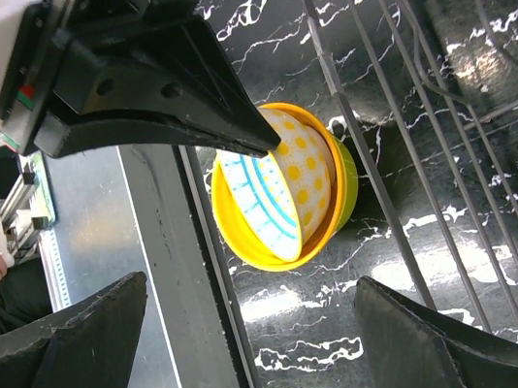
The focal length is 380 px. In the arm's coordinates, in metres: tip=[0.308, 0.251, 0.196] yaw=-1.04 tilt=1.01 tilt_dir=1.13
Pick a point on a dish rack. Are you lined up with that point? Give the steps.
Dish rack: pixel (423, 66)
Going straight down, the gripper lands at: (414, 240)
Offset right in the picture ~ 0.004 m
Offset up in the picture ~ 0.127 m
Picture right, in the arm's axes = (cos(yaw), sin(yaw)) = (cos(-1.04), sin(-1.04)) = (0.506, -0.862)
Picture up, in the arm's axes = (-sin(yaw), cos(yaw)) = (0.862, 0.506)
Move = offset right * picture right + offset up * picture up = 0.004 * (0.506, -0.862) + 0.127 * (0.862, 0.506) = (0.111, 0.061) m
Goal = tip + move = (0.308, 0.251) + (0.111, 0.061) = (0.419, 0.312) m
Length of the move = sqrt(0.111**2 + 0.061**2) = 0.127 m
Lined up (within 0.02 m)? 0.127 >= 0.02, so no
